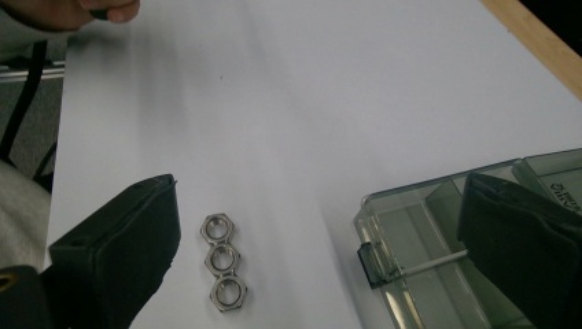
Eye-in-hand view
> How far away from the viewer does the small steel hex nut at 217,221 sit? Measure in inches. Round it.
8in
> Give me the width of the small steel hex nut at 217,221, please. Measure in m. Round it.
0.02m
